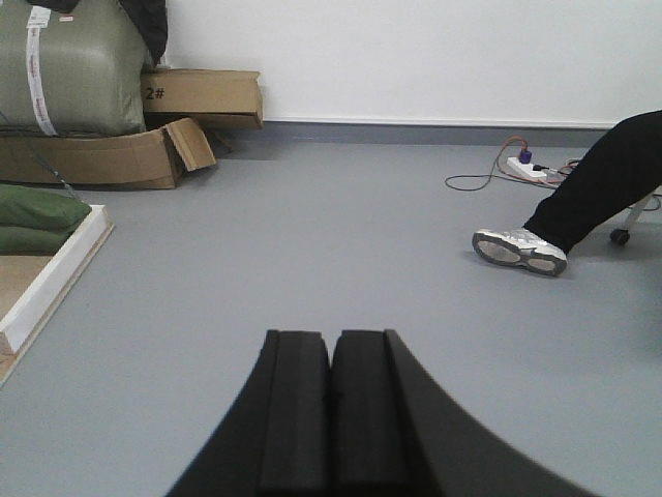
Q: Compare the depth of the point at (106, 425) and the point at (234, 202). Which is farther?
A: My answer is the point at (234, 202).
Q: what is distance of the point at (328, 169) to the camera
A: The camera is 2.35 meters from the point at (328, 169).
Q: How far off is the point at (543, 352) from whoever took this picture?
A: About 1.37 meters from the camera.
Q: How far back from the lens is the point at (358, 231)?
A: Close to 1.89 meters.
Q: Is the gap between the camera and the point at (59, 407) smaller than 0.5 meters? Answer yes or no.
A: no
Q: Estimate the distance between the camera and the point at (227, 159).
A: Looks like 2.41 meters.
